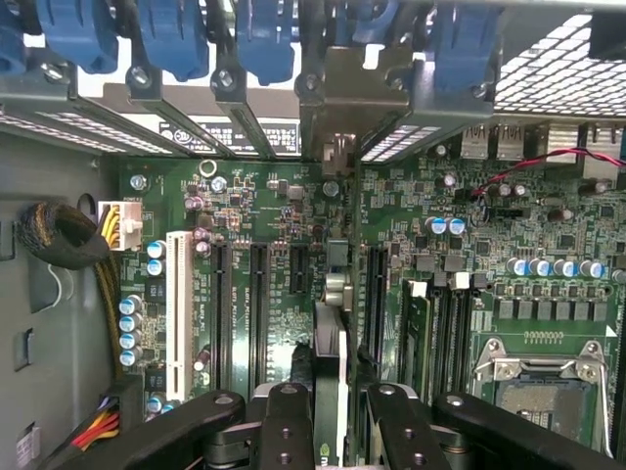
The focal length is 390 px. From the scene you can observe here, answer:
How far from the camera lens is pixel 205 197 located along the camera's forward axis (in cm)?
20.1

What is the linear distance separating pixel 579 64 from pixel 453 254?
112 millimetres

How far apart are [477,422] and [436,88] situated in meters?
0.08

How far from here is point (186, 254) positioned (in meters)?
0.19

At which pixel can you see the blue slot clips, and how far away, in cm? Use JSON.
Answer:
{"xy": [265, 39], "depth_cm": 7.9}

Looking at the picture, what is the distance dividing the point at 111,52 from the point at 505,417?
0.12 metres

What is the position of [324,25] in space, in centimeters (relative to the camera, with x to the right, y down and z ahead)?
(0.3, -4.8, 8.6)

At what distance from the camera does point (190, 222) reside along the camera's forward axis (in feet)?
0.66

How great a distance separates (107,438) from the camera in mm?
180

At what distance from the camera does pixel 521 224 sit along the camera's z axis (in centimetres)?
20.6

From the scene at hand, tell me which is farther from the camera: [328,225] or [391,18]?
[328,225]

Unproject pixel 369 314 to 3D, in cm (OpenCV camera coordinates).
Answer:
(3.0, 4.0, 20.5)

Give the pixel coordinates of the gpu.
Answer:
[330,333]

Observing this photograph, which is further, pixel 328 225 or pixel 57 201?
pixel 328 225

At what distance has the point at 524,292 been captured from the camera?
20.8 centimetres

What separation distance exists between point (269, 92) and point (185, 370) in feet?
0.51

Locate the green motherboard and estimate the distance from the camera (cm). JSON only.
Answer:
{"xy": [549, 254], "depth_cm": 20.7}

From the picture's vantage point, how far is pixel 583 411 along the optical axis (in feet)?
0.70

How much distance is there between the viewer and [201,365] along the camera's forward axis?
0.653ft

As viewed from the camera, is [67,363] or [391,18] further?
[67,363]
